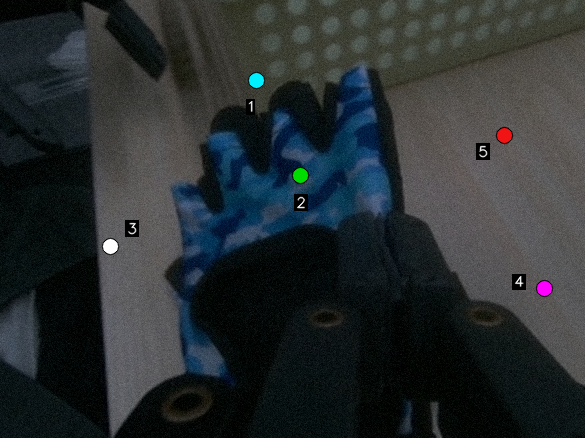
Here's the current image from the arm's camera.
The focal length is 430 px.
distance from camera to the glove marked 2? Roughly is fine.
approx. 16 cm
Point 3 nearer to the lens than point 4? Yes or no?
no
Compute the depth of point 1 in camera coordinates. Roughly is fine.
approx. 22 cm
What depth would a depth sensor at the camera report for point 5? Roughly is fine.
approx. 22 cm
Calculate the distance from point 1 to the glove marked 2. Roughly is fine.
approx. 8 cm
